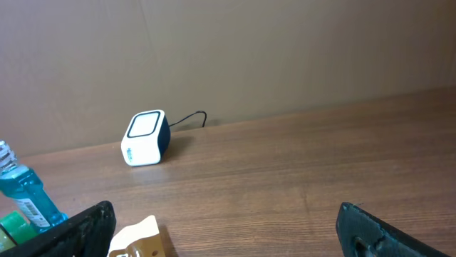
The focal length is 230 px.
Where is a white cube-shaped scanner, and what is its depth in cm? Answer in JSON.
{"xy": [144, 143], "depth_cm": 50.1}
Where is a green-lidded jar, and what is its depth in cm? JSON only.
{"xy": [18, 232], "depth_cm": 32.6}
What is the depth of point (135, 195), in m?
0.433
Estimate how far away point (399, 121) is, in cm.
47.0
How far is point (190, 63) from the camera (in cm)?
58.4
